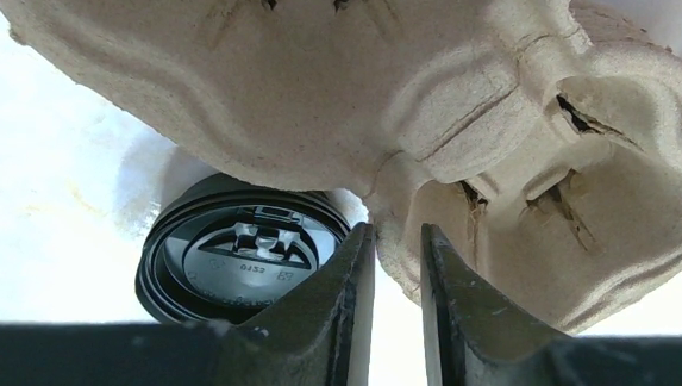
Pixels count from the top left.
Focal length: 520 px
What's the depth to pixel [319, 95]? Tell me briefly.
Pixel [319, 95] sits 140 millimeters from the camera.

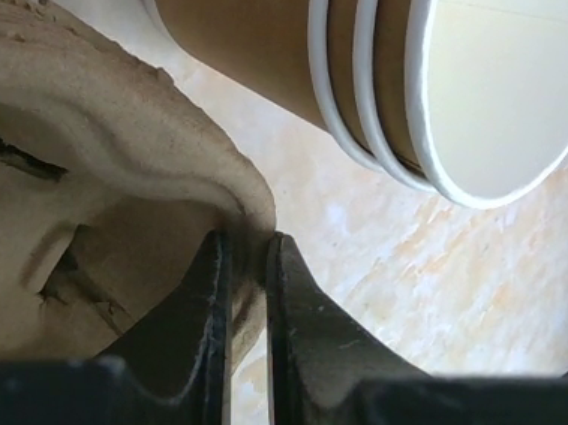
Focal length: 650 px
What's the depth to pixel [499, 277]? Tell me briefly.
Pixel [499, 277] sits 474 millimeters from the camera.

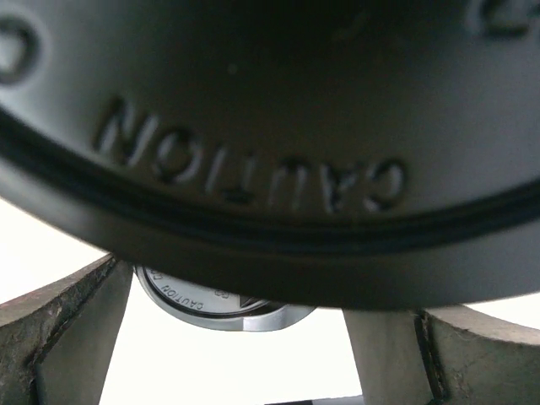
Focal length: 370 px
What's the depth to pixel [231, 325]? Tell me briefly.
Pixel [231, 325] sits 158 millimeters from the camera.

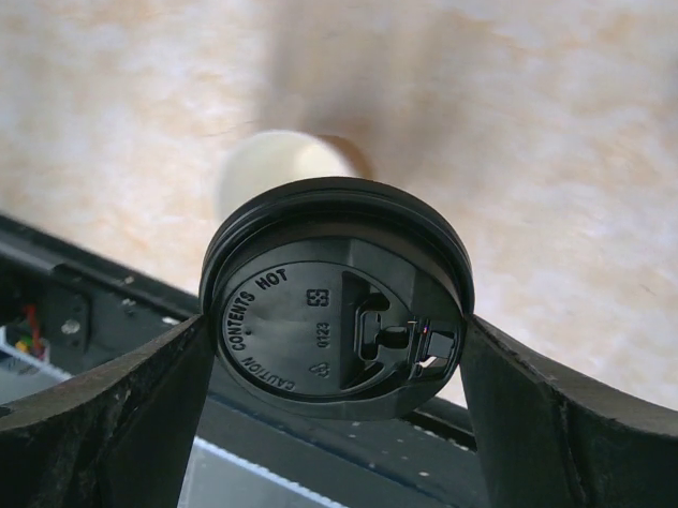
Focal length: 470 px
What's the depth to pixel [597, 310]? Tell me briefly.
Pixel [597, 310] sits 309 millimeters from the camera.

